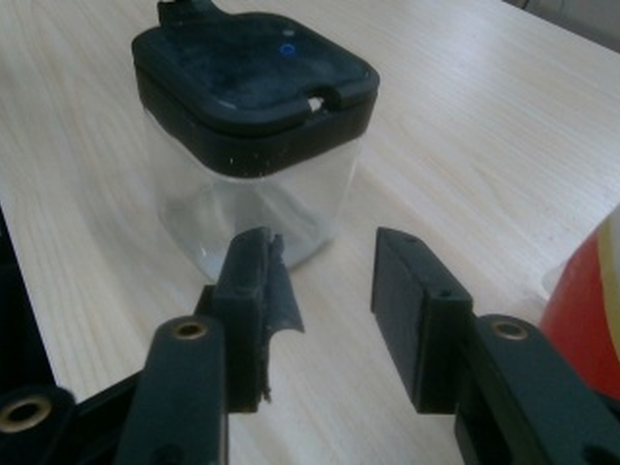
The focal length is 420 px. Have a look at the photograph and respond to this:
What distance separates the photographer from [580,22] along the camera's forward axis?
55.83 inches

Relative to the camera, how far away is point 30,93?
260 millimetres

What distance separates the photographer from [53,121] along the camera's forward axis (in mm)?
246

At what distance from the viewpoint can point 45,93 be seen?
0.263m

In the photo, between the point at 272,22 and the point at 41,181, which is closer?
the point at 272,22

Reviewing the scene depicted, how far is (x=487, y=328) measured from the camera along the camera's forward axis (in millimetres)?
70

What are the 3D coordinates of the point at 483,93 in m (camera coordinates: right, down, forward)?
(0.142, -0.114, 0.355)

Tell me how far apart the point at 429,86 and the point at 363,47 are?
0.074 meters

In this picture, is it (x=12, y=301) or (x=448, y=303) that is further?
(x=12, y=301)

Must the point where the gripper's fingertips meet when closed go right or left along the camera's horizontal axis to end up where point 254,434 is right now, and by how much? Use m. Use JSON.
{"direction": "left", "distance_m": 0.021}

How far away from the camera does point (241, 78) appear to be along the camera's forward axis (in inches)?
5.27

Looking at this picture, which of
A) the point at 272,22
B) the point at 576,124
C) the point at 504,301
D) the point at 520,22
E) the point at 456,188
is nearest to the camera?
the point at 272,22

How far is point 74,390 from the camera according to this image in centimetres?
14.4

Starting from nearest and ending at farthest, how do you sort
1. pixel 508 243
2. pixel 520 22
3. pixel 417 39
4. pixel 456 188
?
pixel 508 243, pixel 456 188, pixel 417 39, pixel 520 22

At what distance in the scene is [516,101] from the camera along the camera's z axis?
355 millimetres

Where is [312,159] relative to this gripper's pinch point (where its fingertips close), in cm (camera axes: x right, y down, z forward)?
(-0.1, -3.2, 3.5)

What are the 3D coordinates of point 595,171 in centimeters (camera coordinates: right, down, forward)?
(19.6, -4.2, 30.0)

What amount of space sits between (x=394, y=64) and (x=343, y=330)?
0.268m

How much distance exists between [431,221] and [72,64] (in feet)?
0.880

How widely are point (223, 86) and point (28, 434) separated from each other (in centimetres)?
10.6

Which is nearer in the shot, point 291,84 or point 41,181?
point 291,84

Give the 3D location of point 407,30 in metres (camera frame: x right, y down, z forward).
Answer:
(0.096, -0.201, 0.423)

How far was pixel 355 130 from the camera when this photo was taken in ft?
0.507

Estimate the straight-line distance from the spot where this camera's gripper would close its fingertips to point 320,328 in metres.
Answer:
0.076

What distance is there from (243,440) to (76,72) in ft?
0.887

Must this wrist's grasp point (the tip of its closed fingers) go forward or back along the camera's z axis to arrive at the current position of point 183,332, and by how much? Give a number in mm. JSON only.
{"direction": "back", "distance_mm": 43}

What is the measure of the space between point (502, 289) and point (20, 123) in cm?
28.4
